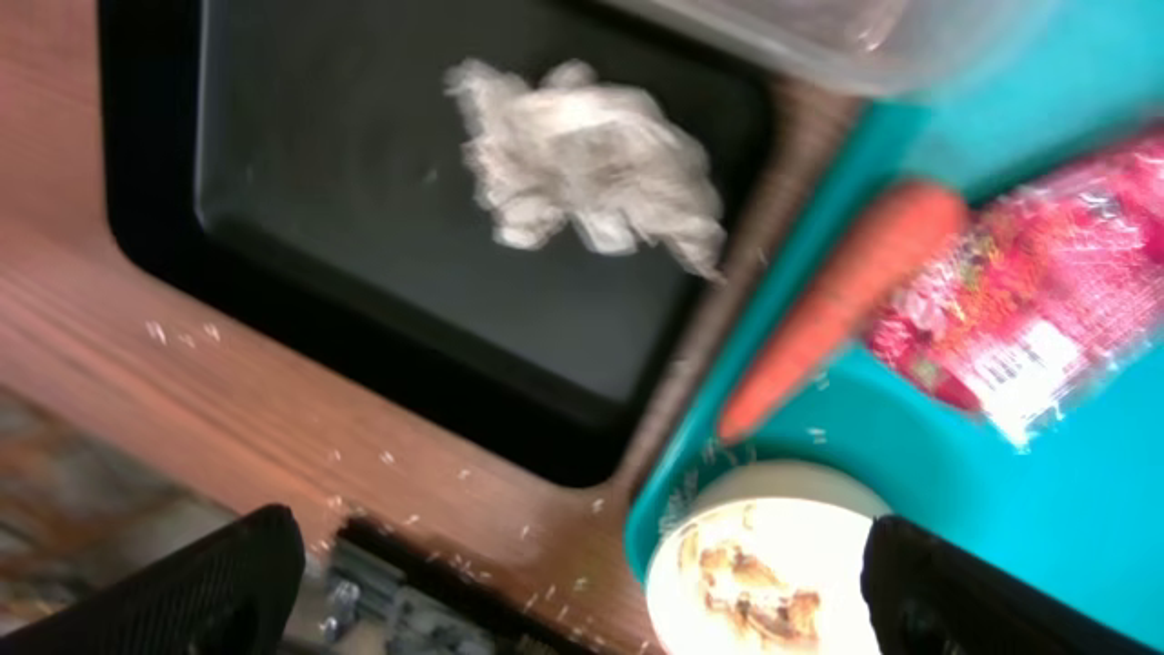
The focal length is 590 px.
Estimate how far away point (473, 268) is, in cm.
27.5
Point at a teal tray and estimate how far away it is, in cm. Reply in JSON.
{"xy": [1048, 508], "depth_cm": 23.9}
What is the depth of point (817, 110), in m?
0.212
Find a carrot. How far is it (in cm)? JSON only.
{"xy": [903, 228], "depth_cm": 19.3}
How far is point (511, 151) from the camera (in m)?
0.243
